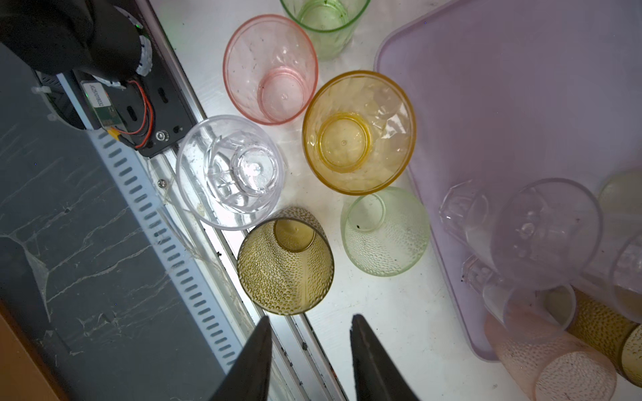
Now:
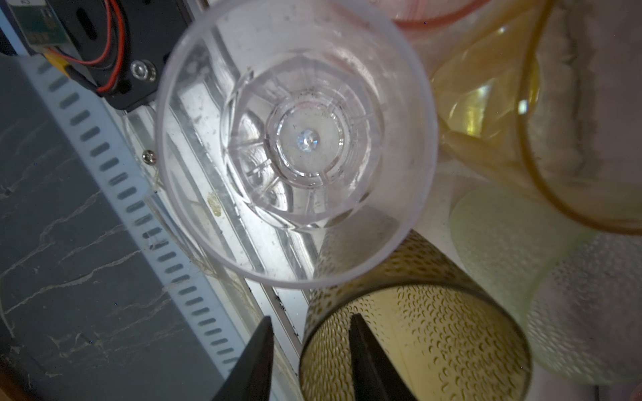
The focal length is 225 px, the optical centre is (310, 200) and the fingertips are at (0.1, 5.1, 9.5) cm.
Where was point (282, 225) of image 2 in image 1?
[238, 212]
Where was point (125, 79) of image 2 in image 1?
[151, 140]
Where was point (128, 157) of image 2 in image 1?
[148, 184]
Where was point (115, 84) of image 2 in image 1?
[145, 143]
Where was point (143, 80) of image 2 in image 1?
[162, 140]
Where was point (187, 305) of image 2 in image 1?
[182, 284]
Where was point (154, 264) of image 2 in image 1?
[160, 255]
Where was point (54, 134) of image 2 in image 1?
[102, 173]
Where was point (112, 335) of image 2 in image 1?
[126, 312]
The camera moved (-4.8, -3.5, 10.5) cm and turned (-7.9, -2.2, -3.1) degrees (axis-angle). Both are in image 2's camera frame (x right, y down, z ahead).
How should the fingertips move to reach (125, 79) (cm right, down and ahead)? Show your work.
Same point in image 1: (151, 140)
Lens distortion: small
Corrected for the turn = (151, 140) rotated by (7.9, 2.2, 3.1) degrees = (160, 99)
Shift in x = 160 - 125 = 35 px
Pixels from centre = 160 - 310 = -150 px
Depth = (focal length · move right - pixels from centre · move ahead) / shift = (225 · (-4.8) - (-150) · 10.5) / 35 = (-1080 - (-1575)) / 35 = 495 / 35 = 14.1 cm
Right of the camera ≈ -11.5 cm
Down from the camera ≈ -7.1 cm
From the fingertips = (right, down, depth) - fingertips = (-11.5, -7.1, 14.1) - (0.1, 5.1, 9.5) = (-11.6, -12.2, 4.6) cm
Between the fingers? no
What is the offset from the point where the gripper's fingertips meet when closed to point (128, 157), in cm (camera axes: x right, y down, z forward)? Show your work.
Same point in image 1: (148, 184)
Lens distortion: small
Corrected for the turn = (148, 184) rotated by (7.9, 2.2, 3.1) degrees = (159, 145)
Shift in x = 159 - 128 = 31 px
Pixels from centre = 159 - 310 = -151 px
Depth = (focal length · move right - pixels from centre · move ahead) / shift = (225 · (-4.8) - (-151) · 10.5) / 31 = (-1080 - (-1585.5)) / 31 = 505.5 / 31 = 16.3 cm
Right of the camera ≈ -13.1 cm
Down from the camera ≈ -2.9 cm
From the fingertips = (right, down, depth) - fingertips = (-13.1, -2.9, 16.3) - (0.1, 5.1, 9.5) = (-13.2, -8.0, 6.8) cm
Between the fingers? no
